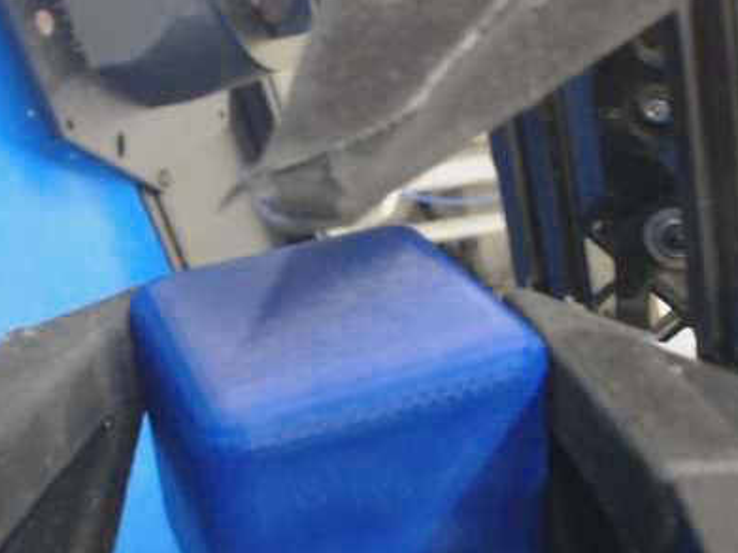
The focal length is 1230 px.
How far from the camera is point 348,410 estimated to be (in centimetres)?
13.8

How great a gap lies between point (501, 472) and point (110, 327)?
0.048m

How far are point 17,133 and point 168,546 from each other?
0.690 feet

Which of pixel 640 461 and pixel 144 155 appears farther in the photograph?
pixel 144 155

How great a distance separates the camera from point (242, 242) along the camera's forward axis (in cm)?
69.0

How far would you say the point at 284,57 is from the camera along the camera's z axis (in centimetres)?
56.0

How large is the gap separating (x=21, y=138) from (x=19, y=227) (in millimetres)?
39

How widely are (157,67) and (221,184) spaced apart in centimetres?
13.6

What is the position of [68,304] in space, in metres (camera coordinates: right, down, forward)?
(-0.132, 0.012, 0.537)

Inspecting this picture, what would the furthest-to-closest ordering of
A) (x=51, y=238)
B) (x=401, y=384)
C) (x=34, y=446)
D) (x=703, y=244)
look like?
(x=51, y=238) → (x=703, y=244) → (x=401, y=384) → (x=34, y=446)

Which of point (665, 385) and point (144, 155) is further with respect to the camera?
point (144, 155)

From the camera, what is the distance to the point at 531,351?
5.44 inches

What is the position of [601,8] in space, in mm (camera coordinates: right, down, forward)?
(22, -26, 119)

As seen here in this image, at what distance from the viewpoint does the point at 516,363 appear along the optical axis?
0.450 feet

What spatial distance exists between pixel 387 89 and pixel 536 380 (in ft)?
0.144

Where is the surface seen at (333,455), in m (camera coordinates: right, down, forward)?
(-0.004, 0.020, 0.138)

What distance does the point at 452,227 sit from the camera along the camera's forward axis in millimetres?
2047

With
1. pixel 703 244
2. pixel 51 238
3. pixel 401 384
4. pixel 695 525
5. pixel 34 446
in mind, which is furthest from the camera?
pixel 51 238

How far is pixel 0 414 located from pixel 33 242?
1.417 feet

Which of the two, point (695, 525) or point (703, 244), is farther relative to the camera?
point (703, 244)

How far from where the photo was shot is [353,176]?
0.106m

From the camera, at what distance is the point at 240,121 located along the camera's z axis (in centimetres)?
70.5

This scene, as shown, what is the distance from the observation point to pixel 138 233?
587mm
